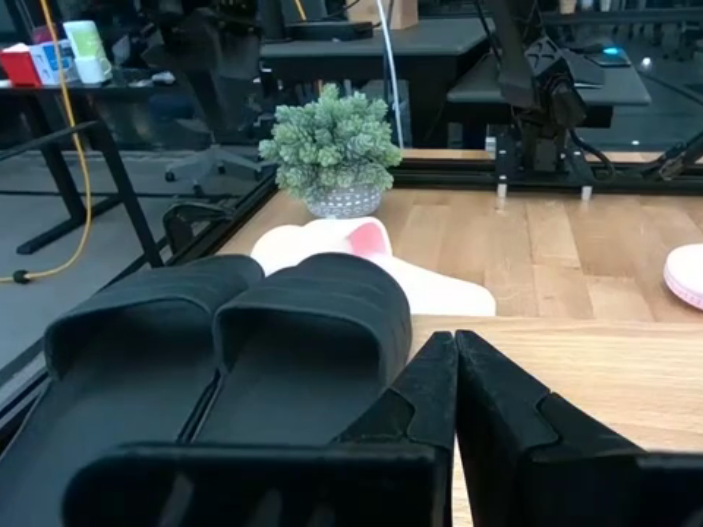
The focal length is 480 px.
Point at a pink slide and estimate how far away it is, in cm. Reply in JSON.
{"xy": [443, 294], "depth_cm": 38.0}
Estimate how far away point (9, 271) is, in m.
2.226
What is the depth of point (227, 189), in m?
2.962
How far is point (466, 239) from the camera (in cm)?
52.8
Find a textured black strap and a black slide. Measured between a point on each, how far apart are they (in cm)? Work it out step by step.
Textured black strap: at (339, 287), depth ≈ 26.1 cm
Black slide: at (131, 357), depth ≈ 25.5 cm
Offset in the image plane ≈ 11.8 cm
Depth offset = 26.1 - 25.5 = 0.6 cm
Distance = √(offset in the image plane² + depth offset²) = √(11.8² + 0.6²) = 11.8 cm
